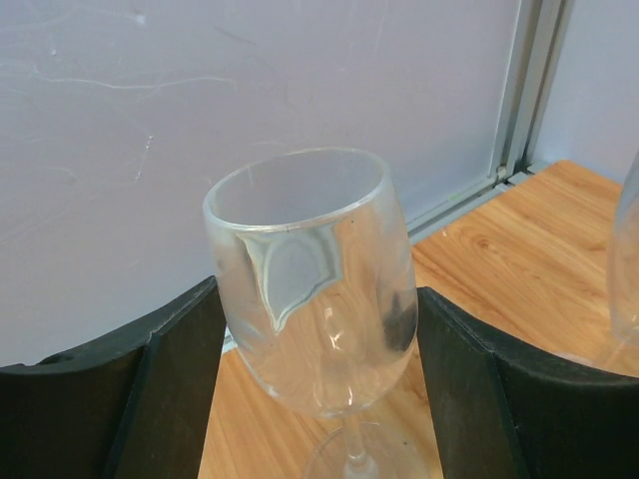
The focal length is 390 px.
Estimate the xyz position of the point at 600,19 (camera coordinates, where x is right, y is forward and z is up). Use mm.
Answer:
(229, 321, 186)

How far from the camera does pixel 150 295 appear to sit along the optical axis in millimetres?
306

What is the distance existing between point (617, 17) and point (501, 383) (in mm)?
371

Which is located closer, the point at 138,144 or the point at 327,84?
the point at 138,144

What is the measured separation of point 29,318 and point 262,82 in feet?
0.745

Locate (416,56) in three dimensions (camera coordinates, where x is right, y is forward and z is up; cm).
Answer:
(7.3, 31.0, 14.9)

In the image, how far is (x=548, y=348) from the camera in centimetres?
26.2

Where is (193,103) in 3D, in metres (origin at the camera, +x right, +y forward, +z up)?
(-0.083, 0.243, 0.087)

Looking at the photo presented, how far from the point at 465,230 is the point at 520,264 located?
5.7 cm

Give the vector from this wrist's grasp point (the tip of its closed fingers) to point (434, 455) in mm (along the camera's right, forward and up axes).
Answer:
(65, 78, -107)

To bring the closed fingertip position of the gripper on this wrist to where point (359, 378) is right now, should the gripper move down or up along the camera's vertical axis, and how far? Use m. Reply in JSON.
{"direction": "down", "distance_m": 0.027}

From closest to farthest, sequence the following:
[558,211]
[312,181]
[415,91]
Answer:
1. [312,181]
2. [415,91]
3. [558,211]

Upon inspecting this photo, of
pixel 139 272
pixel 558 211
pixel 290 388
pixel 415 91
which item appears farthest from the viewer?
pixel 558 211

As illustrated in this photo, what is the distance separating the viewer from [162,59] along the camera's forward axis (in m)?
0.221

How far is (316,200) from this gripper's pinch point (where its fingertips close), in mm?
41

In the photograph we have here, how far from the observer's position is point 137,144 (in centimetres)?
23.9

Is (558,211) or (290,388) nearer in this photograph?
(290,388)

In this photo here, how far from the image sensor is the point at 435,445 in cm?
23.1

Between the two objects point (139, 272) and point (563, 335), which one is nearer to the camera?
point (563, 335)

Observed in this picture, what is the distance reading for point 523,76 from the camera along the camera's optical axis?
37.4 centimetres

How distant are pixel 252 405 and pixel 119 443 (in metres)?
0.209

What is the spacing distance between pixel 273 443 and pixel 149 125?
213 millimetres

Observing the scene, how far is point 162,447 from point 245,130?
0.726 ft

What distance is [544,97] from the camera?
388 millimetres

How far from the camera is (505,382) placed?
76mm

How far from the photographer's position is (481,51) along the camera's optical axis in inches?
13.48

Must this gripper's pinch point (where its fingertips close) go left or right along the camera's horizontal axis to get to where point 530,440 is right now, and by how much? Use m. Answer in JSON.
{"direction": "right", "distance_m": 0.036}
